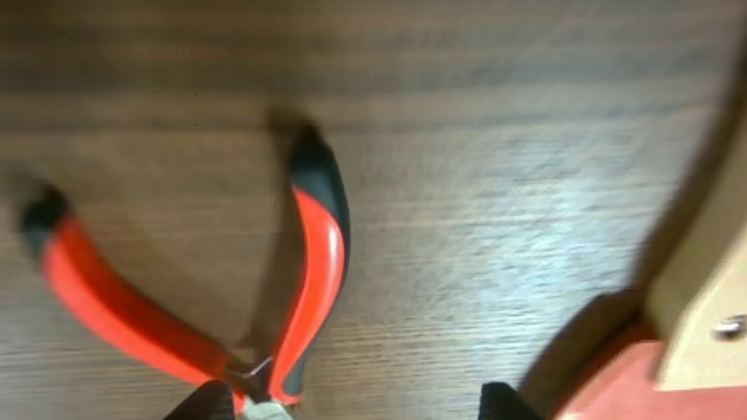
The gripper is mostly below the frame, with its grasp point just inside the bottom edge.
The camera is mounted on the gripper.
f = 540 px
Input: Relative to the fingertips, is the red pliers or the wooden handle nearer?
Output: My pick is the red pliers.
